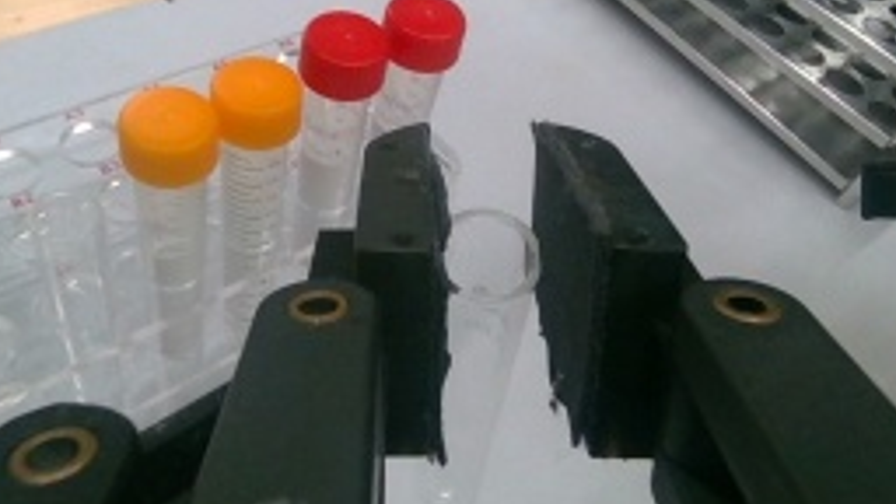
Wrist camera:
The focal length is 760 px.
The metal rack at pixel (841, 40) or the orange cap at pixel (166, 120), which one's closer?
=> The orange cap is closer.
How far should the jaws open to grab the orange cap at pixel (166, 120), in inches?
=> That'd be about 0.7 in.
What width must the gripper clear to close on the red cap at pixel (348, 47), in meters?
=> Probably around 0.020 m.
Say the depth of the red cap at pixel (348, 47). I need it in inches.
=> It's 7.0 in away.
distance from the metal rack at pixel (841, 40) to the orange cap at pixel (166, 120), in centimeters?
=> Estimated: 34.3 cm.
